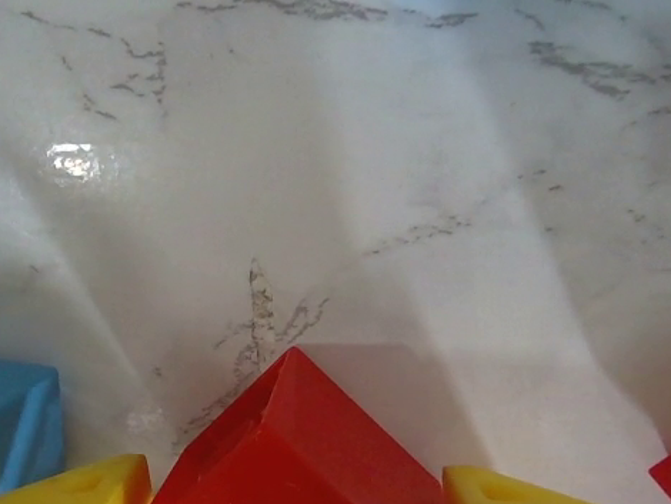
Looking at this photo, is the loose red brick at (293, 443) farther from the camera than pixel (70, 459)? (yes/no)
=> no
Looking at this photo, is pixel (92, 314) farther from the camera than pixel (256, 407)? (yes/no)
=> yes
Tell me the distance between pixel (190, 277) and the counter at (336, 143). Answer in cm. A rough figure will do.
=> Looks like 4 centimeters.
